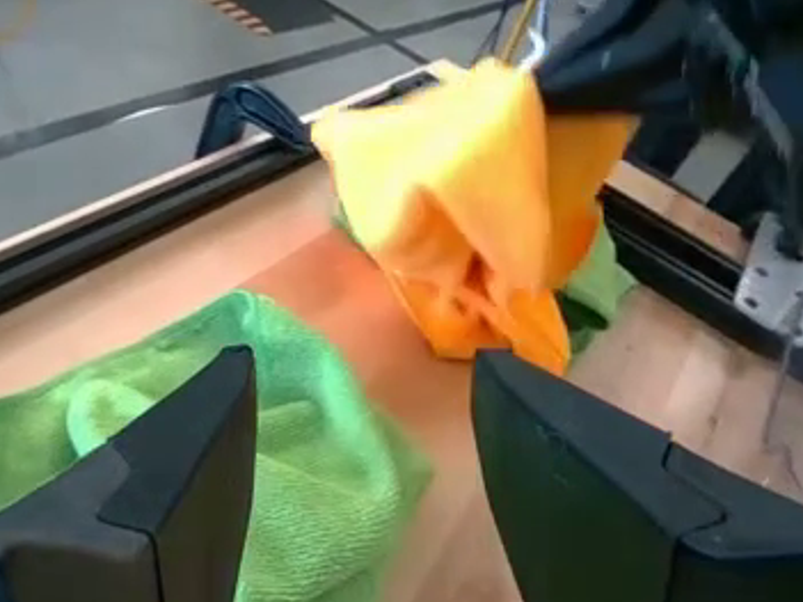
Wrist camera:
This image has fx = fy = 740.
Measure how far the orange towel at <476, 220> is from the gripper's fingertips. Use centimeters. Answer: ~21.6 centimeters
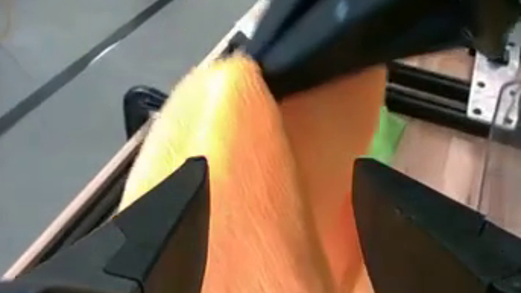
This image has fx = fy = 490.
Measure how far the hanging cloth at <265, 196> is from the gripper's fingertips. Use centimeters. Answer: ~2.3 centimeters
